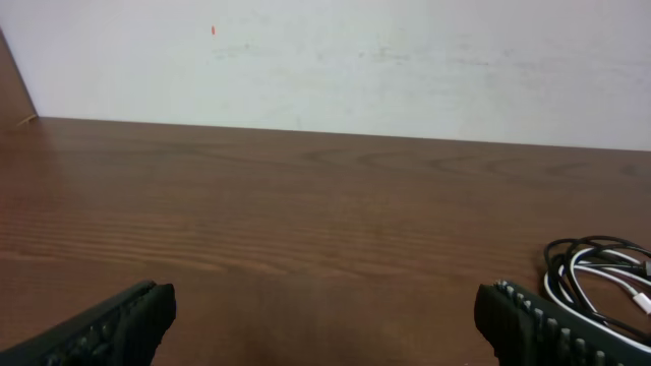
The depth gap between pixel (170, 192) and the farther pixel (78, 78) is 5.9 in.
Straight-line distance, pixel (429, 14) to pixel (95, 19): 21.2 in.
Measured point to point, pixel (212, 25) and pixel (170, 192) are 11.2 in apart.
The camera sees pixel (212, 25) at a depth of 20.9 in.
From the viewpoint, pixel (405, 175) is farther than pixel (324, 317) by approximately 8.5 in.
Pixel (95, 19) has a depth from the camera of 20.9 in.
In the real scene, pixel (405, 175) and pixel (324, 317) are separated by 10.9 in, point to point.
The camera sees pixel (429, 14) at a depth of 20.3 in.
